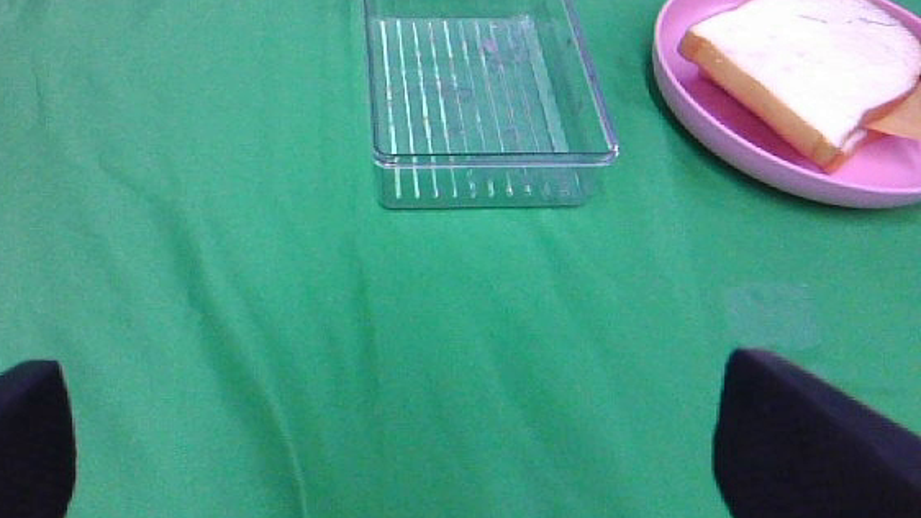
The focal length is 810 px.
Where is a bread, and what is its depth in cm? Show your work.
Position in the image: (810, 54)
Endpoints: (747, 2), (883, 114)
Span in the image = √((883 − 747)² + (114 − 2)²) = 176 px
Real span ≈ 11.5 cm
Distance = focal length × real span / span in the image = 810 × 11.5 / 176 = 52.9 cm
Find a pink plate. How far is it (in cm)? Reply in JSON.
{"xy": [879, 176], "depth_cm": 49.0}
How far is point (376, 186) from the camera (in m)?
0.471
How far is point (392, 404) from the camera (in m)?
0.386
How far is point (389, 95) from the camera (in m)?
0.519
